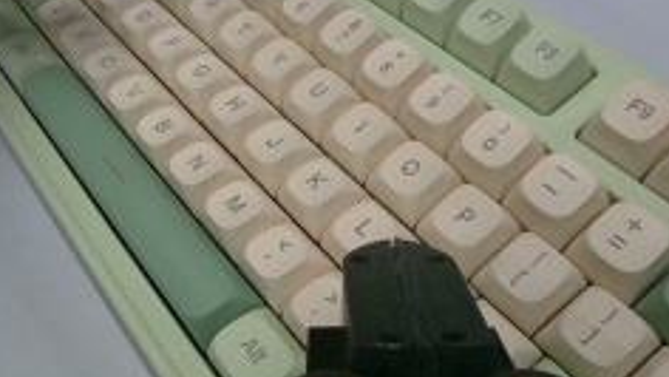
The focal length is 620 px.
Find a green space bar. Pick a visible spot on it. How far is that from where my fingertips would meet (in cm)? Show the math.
Where the fingertips would meet: pixel (387, 287), depth ≈ 11.2 cm
Green space bar: pixel (197, 276), depth ≈ 14.8 cm
Forward = object depth - fingertip depth = 14.8 - 11.2 = 3.6 cm
Right of the fingertips ≈ -4.3 cm
Down from the fingertips ≈ -0.1 cm
Straight-line distance = √(forward² + right² + down²) = √(3.6² + (-4.3)² + (-0.1)²) = 5.6 cm
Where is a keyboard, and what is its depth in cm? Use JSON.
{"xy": [287, 97], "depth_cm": 17.2}
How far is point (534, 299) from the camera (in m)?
0.129
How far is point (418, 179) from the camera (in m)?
0.149
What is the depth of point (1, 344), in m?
0.179
